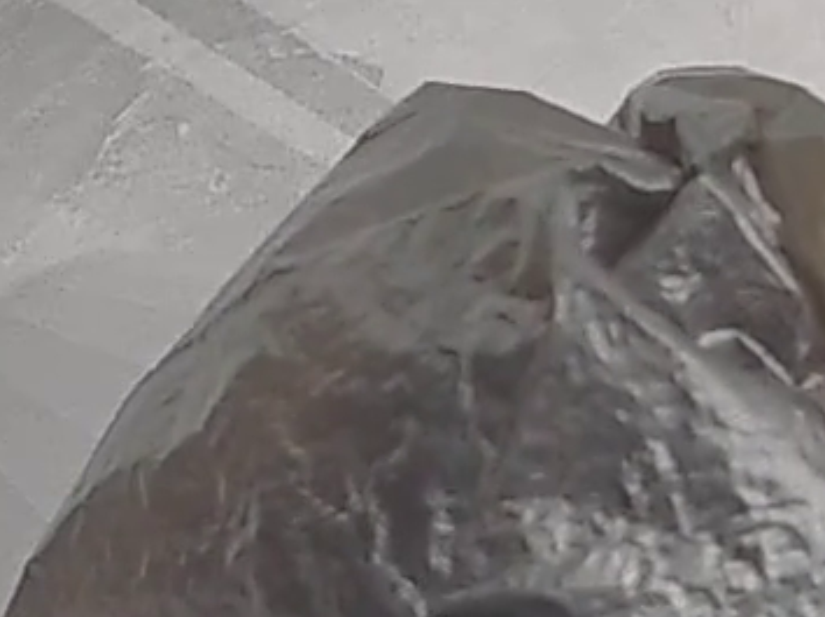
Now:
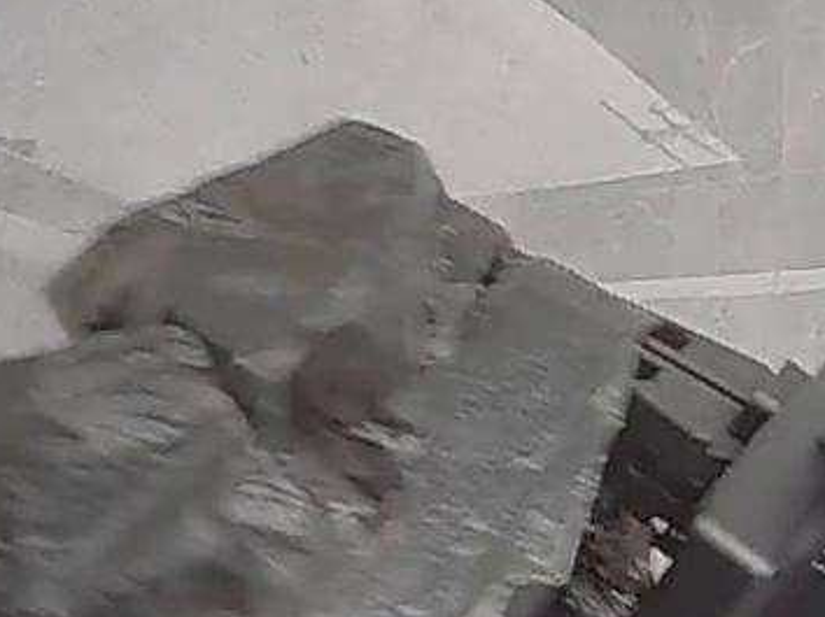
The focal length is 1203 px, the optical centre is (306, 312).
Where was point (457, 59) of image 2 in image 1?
out of view
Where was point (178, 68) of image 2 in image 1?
out of view
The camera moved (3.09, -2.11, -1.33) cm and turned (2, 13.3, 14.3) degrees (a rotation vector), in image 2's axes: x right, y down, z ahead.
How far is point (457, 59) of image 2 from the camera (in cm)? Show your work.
In image 1: out of view, so can't triangulate
Depth: about 63.0 cm
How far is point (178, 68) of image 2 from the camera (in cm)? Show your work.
In image 1: out of view, so can't triangulate
Depth: about 50.0 cm
